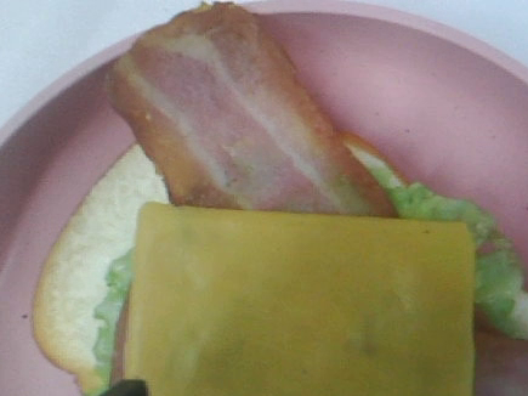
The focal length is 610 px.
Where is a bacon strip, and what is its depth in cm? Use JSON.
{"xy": [209, 94], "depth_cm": 14.9}
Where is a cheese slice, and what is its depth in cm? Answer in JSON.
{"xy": [300, 343], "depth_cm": 14.6}
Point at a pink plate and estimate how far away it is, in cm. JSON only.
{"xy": [459, 116], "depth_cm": 17.5}
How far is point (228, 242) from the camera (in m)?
0.146
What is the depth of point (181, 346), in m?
0.145
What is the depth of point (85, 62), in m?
0.150
